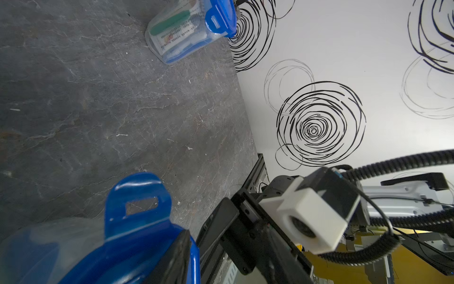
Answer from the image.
Input: With depth held fixed, what translation aligns the gripper with the toiletry kit at (176, 37)?
Output: left: 8.0 centimetres and up: 11.7 centimetres
Input: I need the approach-axis distance from the fingertips to the toiletry kit at (176, 37).
Output: about 24.5 centimetres
